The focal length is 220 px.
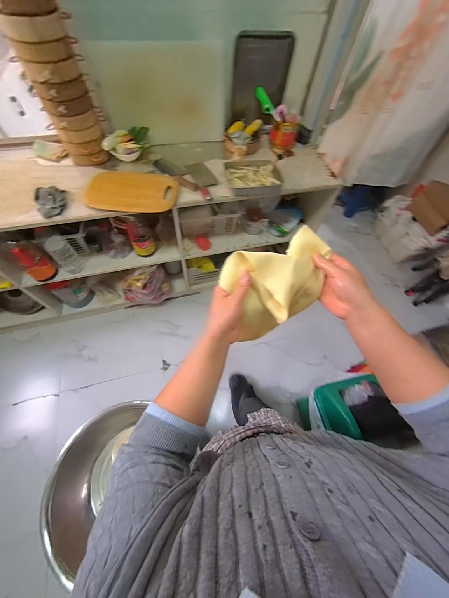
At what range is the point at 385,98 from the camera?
3.941 ft

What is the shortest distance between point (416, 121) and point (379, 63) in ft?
1.634

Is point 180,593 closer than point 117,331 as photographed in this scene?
Yes

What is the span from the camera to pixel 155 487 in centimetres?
23.2

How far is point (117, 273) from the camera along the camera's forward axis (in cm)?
123.9

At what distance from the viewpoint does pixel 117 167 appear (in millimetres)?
983

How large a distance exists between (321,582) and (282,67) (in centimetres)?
152.7

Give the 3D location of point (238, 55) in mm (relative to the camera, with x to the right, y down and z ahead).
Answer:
(63, -1057, 950)

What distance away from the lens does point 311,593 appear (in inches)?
5.65

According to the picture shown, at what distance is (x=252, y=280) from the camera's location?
353 mm

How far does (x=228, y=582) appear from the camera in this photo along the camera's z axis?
0.150 metres

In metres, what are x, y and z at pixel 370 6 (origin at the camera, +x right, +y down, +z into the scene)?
(0.605, -1.213, 0.908)

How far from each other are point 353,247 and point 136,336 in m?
1.649

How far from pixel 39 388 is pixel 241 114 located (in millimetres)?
1739

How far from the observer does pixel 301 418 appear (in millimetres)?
1163

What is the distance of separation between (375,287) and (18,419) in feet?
7.611

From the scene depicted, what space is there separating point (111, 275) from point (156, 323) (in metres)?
0.372

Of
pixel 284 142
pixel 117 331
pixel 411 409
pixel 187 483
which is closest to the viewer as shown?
pixel 187 483

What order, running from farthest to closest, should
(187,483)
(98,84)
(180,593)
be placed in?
(98,84) > (187,483) > (180,593)

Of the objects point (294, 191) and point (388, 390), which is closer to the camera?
point (388, 390)

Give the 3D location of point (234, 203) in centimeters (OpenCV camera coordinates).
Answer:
(5.4, -48.6, 111.7)

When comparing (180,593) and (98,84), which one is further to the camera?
(98,84)

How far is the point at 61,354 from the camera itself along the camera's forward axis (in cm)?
121.2
